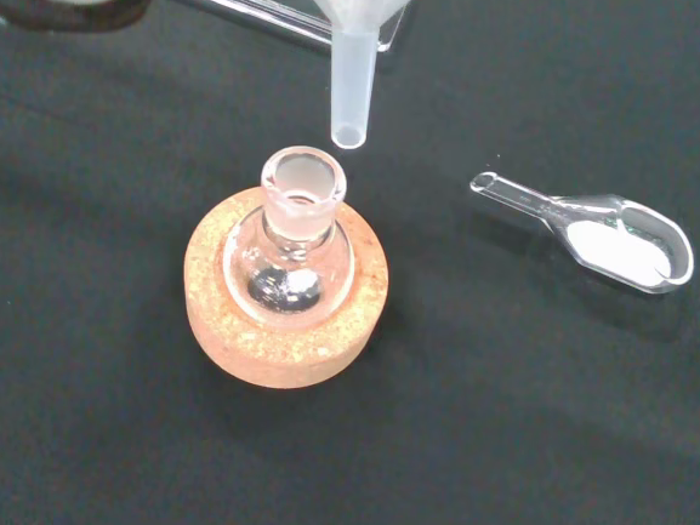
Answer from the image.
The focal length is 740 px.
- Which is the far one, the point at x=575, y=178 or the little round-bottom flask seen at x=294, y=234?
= point at x=575, y=178
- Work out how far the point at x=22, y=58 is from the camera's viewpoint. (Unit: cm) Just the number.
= 34.9
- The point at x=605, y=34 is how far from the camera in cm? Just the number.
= 42.7
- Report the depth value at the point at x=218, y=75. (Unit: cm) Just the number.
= 36.4
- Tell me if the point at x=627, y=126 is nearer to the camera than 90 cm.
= Yes.
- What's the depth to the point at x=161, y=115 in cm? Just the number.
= 34.7
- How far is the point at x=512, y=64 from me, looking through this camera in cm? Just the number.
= 40.3
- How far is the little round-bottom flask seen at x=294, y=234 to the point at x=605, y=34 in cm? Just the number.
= 27.4
